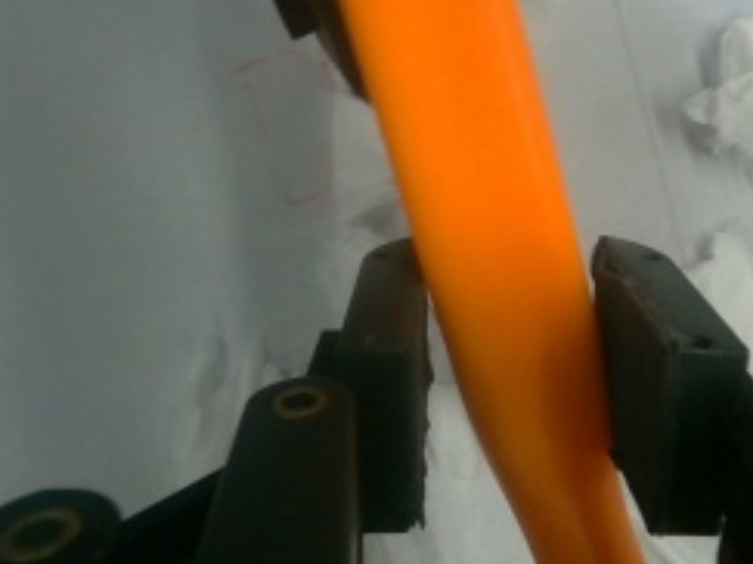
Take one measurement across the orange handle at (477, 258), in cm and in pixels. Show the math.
Actual size ≈ 2.1 cm
Edge pixels: (424, 275), (572, 229)
Size in pixels = √((572 - 424)² + (275 - 229)²) = 155 px
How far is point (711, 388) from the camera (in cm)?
7.2
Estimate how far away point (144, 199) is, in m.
0.17
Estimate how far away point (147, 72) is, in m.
0.18
